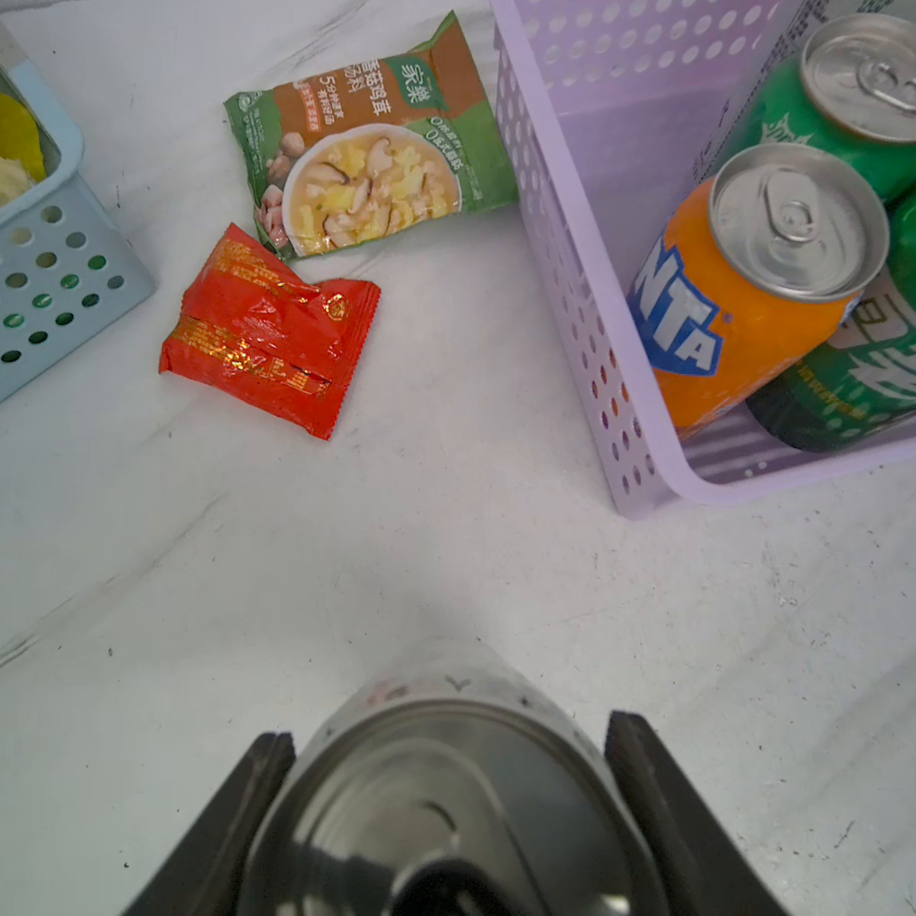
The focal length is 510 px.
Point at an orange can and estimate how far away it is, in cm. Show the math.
Pixel: (766, 256)
Opposite edges: (690, 196), (805, 353)
Size in pixels = √((805 - 690)² + (353 - 196)²) = 195 px
Real size ≈ 5.9 cm
Depth = focal length × real size / size in pixels = 510 × 5.9 / 195 = 15.4 cm
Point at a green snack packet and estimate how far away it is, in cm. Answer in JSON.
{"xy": [369, 144], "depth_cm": 28.8}
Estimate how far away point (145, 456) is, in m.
0.257
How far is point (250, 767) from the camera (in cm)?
7.8
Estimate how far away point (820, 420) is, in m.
0.223
